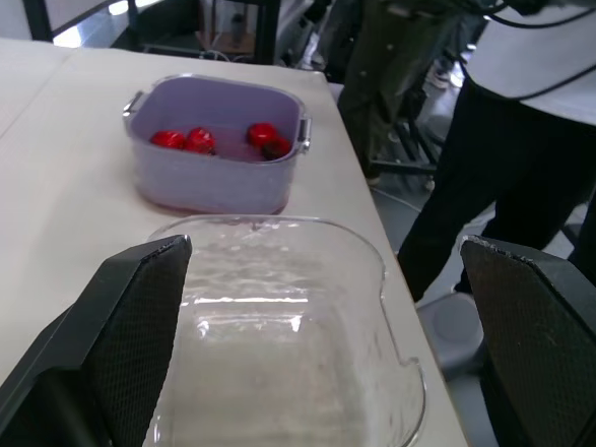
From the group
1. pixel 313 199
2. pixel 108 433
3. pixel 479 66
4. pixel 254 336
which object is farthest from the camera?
pixel 479 66

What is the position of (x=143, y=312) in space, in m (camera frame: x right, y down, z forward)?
(-0.028, 0.016, 0.072)

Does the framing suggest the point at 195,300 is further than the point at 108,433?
Yes

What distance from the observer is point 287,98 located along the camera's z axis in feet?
1.351

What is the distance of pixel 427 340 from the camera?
0.985 ft

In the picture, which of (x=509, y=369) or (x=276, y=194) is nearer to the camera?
(x=509, y=369)

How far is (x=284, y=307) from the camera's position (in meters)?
0.300

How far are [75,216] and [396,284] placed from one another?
10.93 inches

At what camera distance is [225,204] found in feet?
1.112

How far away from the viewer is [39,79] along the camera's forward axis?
1.661ft

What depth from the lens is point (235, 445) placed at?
0.224 metres

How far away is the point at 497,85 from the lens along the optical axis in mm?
629

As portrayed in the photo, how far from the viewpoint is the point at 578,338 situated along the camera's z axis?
6.2cm

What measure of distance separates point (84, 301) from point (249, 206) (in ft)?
0.920

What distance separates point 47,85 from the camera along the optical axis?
1.633 ft

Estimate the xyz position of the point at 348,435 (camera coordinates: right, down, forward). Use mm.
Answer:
(30, 126, 239)

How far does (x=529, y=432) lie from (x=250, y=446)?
0.187 m

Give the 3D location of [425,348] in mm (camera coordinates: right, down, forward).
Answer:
(93, 92, 294)

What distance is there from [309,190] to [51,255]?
0.238 metres

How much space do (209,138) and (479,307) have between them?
347mm

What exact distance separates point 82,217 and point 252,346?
0.616 ft

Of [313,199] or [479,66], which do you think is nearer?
[313,199]

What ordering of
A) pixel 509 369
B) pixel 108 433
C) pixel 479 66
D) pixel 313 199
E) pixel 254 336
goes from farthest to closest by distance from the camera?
pixel 479 66
pixel 313 199
pixel 254 336
pixel 509 369
pixel 108 433
